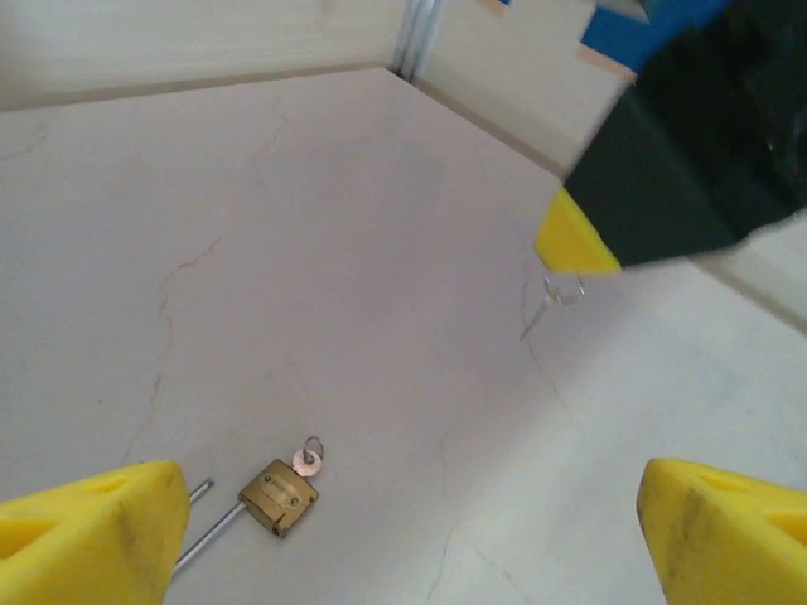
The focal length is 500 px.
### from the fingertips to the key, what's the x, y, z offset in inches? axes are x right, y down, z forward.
(-2.1, 1.9, 6.5)

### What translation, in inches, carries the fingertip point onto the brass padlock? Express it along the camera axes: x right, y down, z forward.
(-2.4, 2.3, 5.6)

